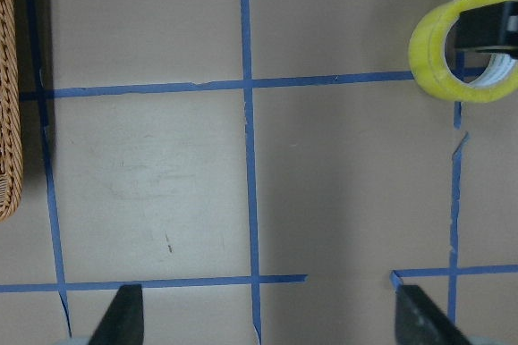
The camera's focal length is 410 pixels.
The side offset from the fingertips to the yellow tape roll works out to 7.6 in right.
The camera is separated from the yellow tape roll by 16.7 in.
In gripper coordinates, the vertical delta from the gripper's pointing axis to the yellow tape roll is 4.0 in up.
